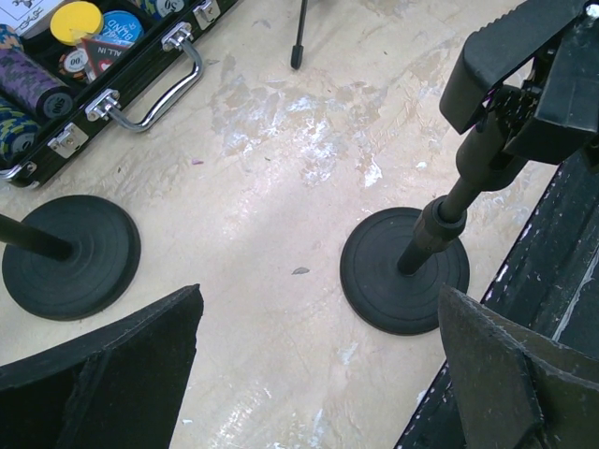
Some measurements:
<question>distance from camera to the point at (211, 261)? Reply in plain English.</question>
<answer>That's 35.9 centimetres.</answer>
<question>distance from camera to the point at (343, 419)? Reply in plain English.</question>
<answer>That's 31.0 centimetres.</answer>
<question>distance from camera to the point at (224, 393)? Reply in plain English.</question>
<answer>That's 32.5 centimetres.</answer>
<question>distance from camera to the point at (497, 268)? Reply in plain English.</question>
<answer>That's 33.4 centimetres.</answer>
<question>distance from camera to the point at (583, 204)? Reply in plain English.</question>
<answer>That's 34.0 centimetres.</answer>
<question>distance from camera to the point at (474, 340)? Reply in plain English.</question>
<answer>That's 10.3 centimetres.</answer>
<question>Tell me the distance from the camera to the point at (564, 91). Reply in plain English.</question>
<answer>Somewhere near 8.4 centimetres.</answer>
